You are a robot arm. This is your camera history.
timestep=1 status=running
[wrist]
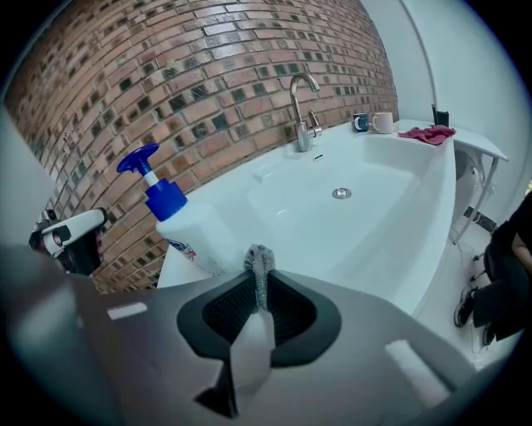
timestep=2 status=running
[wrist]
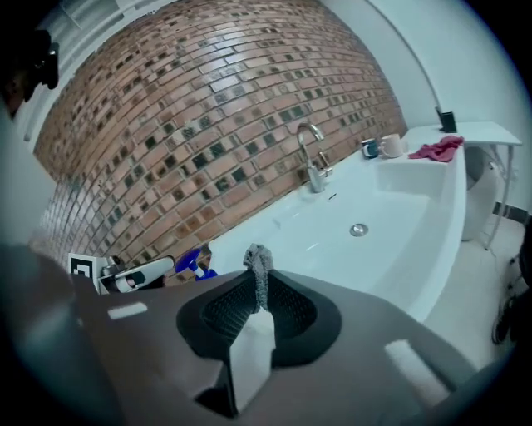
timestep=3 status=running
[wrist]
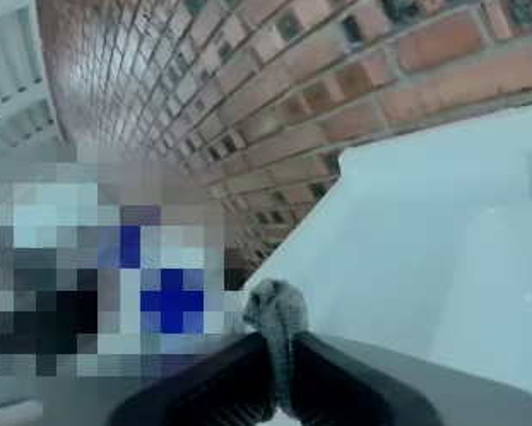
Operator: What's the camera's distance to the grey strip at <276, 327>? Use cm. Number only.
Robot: 10.5
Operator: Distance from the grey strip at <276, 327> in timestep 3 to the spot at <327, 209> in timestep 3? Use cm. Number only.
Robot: 28.4
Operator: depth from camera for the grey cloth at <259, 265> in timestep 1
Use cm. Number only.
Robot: 10.2
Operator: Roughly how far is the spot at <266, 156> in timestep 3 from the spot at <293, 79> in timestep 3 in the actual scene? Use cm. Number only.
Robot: 21.4
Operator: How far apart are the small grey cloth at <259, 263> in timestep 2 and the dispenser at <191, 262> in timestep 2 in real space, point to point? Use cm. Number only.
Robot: 7.4
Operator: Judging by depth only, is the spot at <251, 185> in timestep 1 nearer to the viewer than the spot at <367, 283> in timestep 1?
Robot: No
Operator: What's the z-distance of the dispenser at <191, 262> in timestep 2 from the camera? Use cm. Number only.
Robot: 11.7
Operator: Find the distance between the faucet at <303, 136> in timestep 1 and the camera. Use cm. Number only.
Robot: 40.8
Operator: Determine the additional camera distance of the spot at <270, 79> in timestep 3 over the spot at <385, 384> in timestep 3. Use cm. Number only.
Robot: 39.0
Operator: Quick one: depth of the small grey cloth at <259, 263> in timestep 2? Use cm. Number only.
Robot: 10.5
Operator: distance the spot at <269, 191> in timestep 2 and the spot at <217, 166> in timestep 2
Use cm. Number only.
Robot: 22.3
